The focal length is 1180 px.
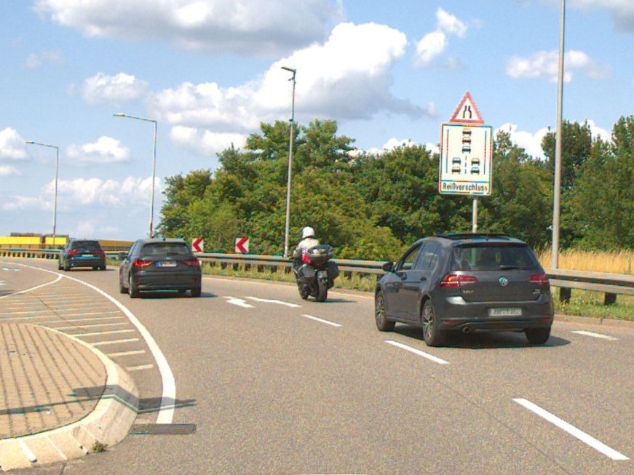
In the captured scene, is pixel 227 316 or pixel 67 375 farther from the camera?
pixel 227 316

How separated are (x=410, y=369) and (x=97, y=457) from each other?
5793mm

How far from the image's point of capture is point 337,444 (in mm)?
8661

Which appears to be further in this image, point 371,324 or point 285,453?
point 371,324

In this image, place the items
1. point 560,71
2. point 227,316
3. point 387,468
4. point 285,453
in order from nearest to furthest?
point 387,468, point 285,453, point 227,316, point 560,71

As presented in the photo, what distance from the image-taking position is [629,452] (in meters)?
8.29

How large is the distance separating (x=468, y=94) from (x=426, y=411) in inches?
732

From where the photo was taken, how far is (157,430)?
9405 millimetres

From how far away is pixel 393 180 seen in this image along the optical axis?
236 feet

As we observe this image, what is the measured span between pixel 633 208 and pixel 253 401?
60642 mm

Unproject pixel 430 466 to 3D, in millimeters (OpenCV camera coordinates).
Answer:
(756, 1458, 7823)

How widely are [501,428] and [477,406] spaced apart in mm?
1265

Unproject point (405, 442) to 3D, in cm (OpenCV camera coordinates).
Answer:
(65, 145, 867)

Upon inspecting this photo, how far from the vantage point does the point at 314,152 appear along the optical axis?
72.9 metres

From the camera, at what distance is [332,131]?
74.1 metres

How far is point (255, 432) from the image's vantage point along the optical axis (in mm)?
9246

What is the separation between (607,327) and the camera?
18.5 meters

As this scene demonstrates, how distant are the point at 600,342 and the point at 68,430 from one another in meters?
9.54

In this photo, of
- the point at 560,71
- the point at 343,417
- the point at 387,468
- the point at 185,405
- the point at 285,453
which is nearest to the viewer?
the point at 387,468

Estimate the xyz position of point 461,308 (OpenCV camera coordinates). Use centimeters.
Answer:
(185, 87, 1501)

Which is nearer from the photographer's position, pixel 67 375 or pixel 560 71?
pixel 67 375

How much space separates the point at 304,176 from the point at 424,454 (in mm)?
52917

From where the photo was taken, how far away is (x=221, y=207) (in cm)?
6095
